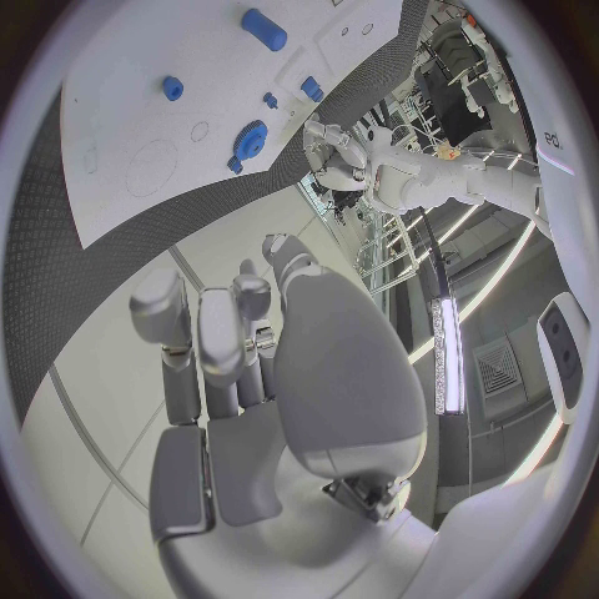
| camera range to the spot at pixel <199, 147> | 167 millimeters. |
| spatial distance the spot at pixel <217, 136> to the spot at pixel <155, 222> | 152 millimeters. |
| the spot at pixel <287, 141> vs the spot at pixel <217, 136> nearer camera | The spot at pixel <217, 136>. |
| the spot at pixel <292, 136> observed depth | 333 millimeters. |
| true distance the spot at pixel <275, 202> to the spot at pixel <292, 136> | 1058 millimeters. |
| lens-to-spot at pixel <256, 253> distance | 1153 millimeters. |
